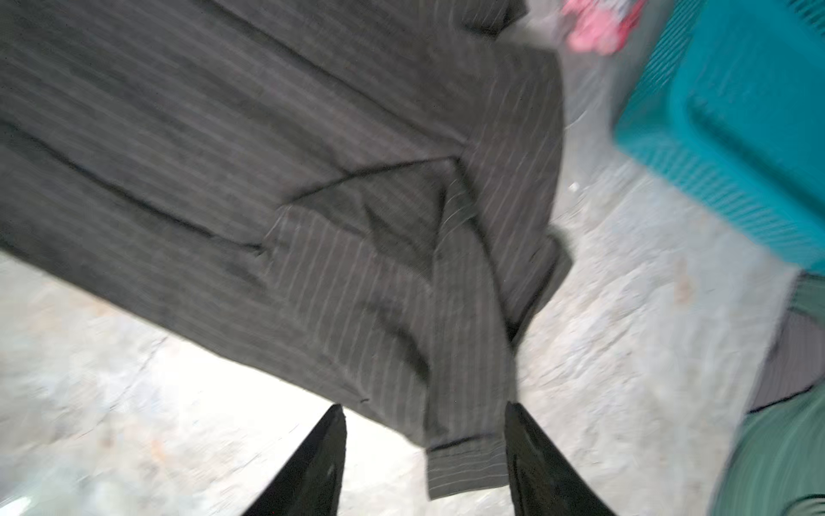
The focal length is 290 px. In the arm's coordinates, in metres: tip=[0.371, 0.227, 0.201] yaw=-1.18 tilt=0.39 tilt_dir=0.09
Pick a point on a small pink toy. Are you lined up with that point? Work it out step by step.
Small pink toy: at (608, 18)
Spot straight below the gripper: (395, 289)
Gap right in the image ≈ 0.184 m
Gap up in the image ≈ 0.224 m
Image right, in the arm's axes = (cos(yaw), sin(yaw)) = (cos(-1.18), sin(-1.18)) = (0.381, -0.925)
Image up, in the arm's axes = (-sin(yaw), cos(yaw)) = (0.925, 0.381)
Move = gap right × image right + gap up × image up = 0.184 × (0.381, -0.925) + 0.224 × (0.925, 0.381) = (0.277, -0.085) m
New position = tip + move = (0.371, 0.227) + (0.277, -0.085) = (0.648, 0.142) m
Length of the move = √(0.277² + (-0.085)²) = 0.290 m
Lined up (within 0.02 m)? 0.290 ≥ 0.02, so no
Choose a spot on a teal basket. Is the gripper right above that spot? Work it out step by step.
Teal basket: at (723, 119)
Spot straight below the gripper: (395, 289)
Gap right in the image ≈ 0.353 m
Gap up in the image ≈ 0.163 m
Image right, in the arm's axes = (cos(yaw), sin(yaw)) = (cos(-1.18), sin(-1.18)) = (0.381, -0.925)
Image up, in the arm's axes = (-sin(yaw), cos(yaw)) = (0.925, 0.381)
Move = gap right × image right + gap up × image up = 0.353 × (0.381, -0.925) + 0.163 × (0.925, 0.381) = (0.285, -0.264) m
New position = tip + move = (0.371, 0.227) + (0.285, -0.264) = (0.656, -0.037) m
Length of the move = √(0.285² + (-0.264)²) = 0.388 m
Lined up (within 0.02 m)? 0.388 ≥ 0.02, so no
